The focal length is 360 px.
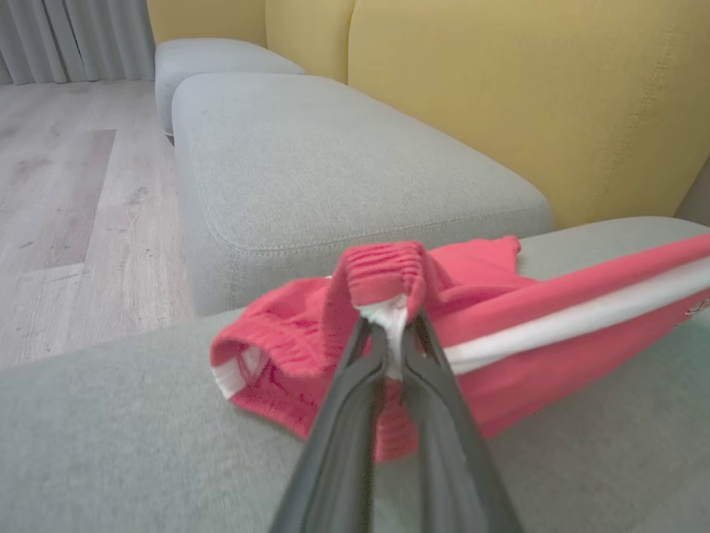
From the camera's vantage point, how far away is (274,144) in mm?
610

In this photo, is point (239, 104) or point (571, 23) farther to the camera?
point (239, 104)

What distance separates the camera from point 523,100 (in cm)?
66.4

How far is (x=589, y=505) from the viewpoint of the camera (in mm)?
150

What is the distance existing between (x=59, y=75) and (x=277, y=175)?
10.108 ft

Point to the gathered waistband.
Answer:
(384, 270)

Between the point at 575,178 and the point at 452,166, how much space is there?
22.2 cm

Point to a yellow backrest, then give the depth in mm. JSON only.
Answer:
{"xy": [546, 112], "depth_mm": 623}

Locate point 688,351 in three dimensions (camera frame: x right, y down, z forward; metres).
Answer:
(0.242, 0.061, 0.231)

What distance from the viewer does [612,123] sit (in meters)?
0.528

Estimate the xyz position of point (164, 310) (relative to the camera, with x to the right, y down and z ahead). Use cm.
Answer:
(-40.6, 9.5, 80.6)

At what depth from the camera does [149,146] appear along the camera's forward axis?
1.626 m

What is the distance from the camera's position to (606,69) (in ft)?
1.702

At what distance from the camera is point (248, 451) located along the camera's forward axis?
0.174 m

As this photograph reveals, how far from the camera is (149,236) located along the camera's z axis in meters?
1.043

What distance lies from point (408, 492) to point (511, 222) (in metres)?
0.476

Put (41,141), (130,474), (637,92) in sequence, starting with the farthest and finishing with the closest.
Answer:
(41,141), (637,92), (130,474)

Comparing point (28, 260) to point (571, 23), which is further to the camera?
point (28, 260)

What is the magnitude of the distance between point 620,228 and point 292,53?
71.31 inches
